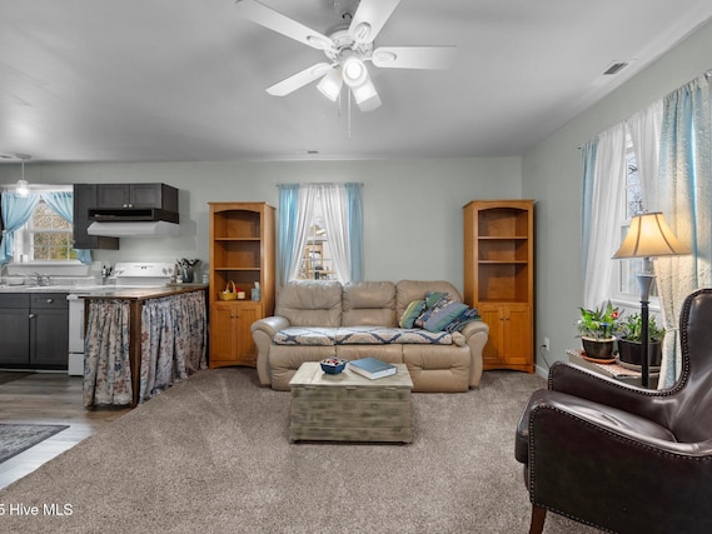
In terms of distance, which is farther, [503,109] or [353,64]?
[503,109]

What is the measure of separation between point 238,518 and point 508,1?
2.84m

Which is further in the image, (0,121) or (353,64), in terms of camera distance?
(0,121)

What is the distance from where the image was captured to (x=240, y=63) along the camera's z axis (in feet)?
7.93

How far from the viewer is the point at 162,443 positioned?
8.12 feet

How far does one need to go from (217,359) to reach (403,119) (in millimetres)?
3273

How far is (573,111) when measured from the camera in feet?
10.5

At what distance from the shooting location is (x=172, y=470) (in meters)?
2.15

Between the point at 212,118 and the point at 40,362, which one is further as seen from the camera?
the point at 40,362

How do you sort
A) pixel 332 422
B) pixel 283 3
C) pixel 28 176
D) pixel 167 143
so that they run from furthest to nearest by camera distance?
pixel 28 176, pixel 167 143, pixel 332 422, pixel 283 3

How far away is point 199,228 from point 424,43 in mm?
3654

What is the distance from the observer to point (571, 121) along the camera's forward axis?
338 cm

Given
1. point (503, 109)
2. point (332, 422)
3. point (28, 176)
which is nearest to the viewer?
point (332, 422)

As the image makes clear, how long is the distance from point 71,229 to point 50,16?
372cm

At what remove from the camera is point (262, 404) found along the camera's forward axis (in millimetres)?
3148

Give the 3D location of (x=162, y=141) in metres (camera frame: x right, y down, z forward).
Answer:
(-2.08, -1.35, 3.97)

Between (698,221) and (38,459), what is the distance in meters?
4.08

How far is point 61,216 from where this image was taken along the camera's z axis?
4823mm

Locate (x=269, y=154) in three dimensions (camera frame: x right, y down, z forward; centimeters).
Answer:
(-105, -137, 448)

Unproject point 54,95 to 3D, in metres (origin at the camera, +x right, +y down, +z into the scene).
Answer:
(-2.34, -1.33, 2.88)

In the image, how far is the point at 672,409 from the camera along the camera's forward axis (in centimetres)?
167

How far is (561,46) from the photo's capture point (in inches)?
87.1

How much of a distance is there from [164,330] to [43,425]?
1081 mm
